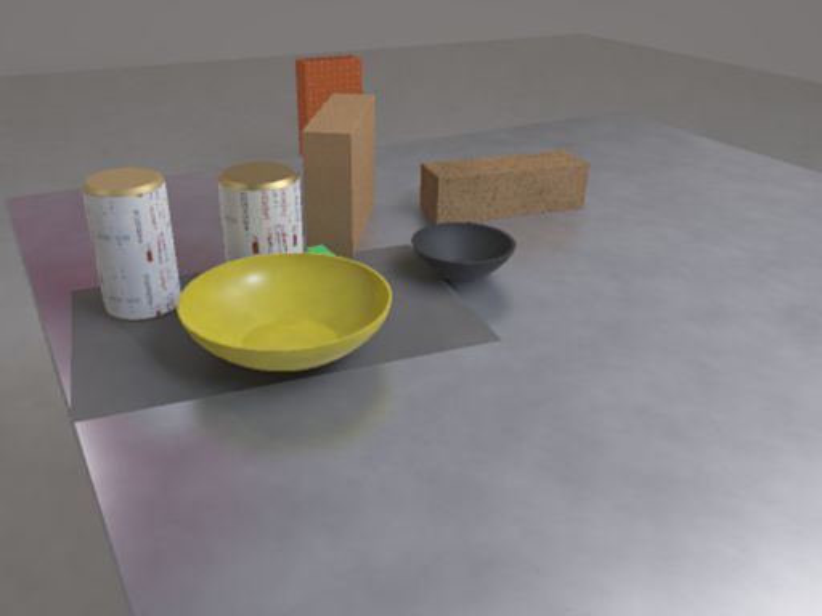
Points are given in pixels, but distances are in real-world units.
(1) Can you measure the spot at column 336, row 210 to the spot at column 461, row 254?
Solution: 5 in.
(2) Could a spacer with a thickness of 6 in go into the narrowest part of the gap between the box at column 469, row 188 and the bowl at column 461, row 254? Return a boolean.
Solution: False
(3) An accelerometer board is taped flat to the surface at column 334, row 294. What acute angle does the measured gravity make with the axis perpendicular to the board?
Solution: 41 deg.
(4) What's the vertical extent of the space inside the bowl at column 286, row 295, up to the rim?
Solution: 2 in.
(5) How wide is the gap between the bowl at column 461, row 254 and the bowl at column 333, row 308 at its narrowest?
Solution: 3 in.
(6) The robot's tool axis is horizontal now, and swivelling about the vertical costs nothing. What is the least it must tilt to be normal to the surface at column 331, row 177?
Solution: 0 deg.
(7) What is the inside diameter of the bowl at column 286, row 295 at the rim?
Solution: 7 in.
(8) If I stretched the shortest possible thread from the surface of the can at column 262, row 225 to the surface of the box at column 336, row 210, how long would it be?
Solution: 1 in.
